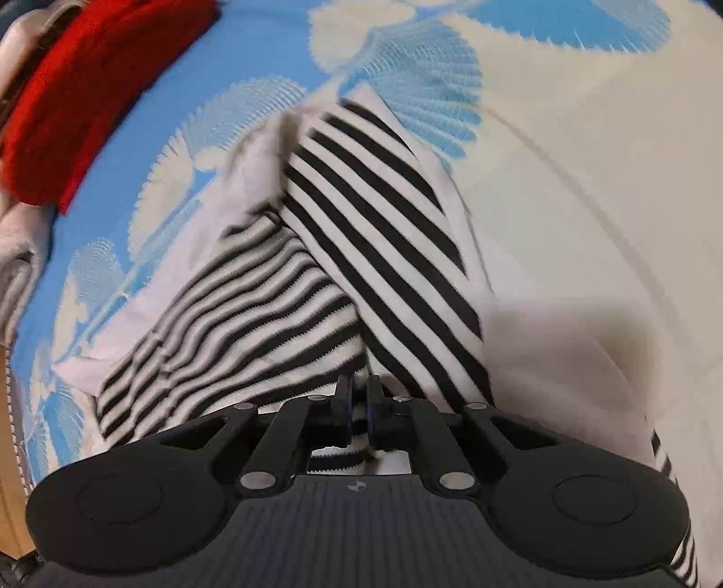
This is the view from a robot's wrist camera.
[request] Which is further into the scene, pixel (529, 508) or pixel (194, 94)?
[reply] Pixel (194, 94)
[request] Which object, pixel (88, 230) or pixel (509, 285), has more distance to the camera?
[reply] Pixel (88, 230)
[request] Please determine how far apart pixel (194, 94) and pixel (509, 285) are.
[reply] 48.8 cm
